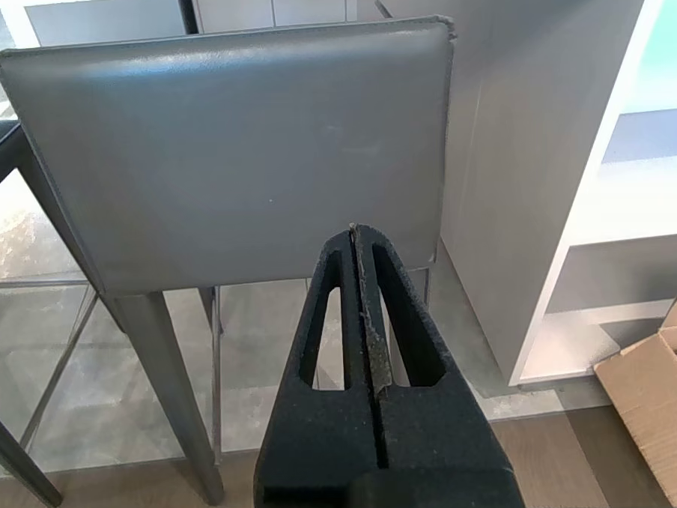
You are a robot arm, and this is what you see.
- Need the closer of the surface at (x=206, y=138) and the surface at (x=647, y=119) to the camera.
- the surface at (x=206, y=138)
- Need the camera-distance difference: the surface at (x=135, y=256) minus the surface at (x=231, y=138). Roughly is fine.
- 7 cm
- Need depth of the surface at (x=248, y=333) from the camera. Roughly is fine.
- 112 cm
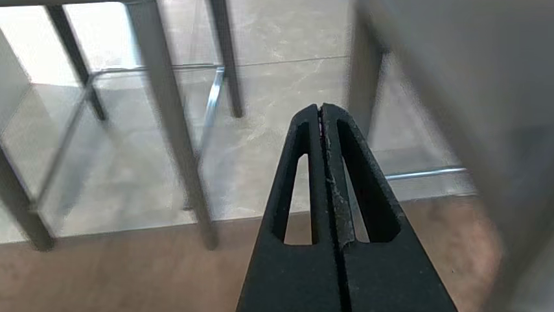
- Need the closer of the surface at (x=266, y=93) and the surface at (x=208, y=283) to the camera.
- the surface at (x=208, y=283)
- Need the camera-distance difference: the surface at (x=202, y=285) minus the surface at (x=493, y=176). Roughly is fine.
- 58 cm
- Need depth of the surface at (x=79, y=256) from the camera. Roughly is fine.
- 85 cm
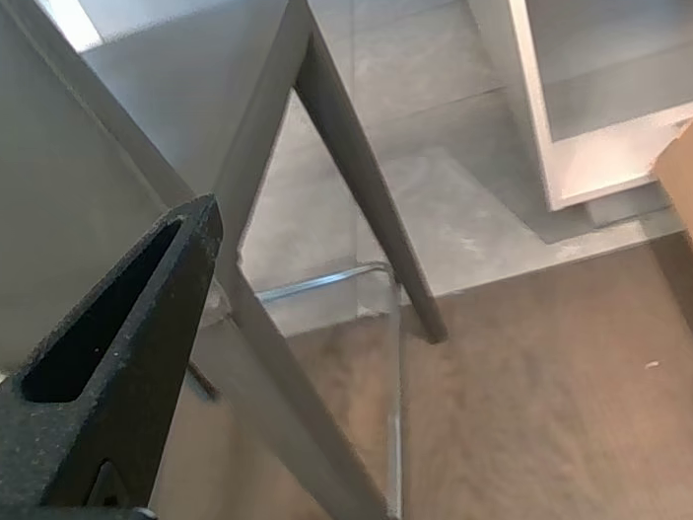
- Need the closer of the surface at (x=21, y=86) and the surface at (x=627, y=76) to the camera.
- the surface at (x=21, y=86)
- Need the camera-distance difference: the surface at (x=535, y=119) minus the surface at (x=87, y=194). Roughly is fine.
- 52 cm
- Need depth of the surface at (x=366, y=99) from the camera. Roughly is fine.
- 155 cm
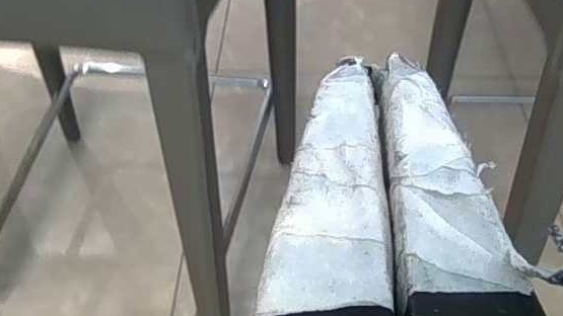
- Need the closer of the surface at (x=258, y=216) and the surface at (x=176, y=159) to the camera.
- the surface at (x=176, y=159)
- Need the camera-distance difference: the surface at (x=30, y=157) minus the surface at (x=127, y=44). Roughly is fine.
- 47 cm
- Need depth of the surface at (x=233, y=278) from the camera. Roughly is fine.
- 98 cm
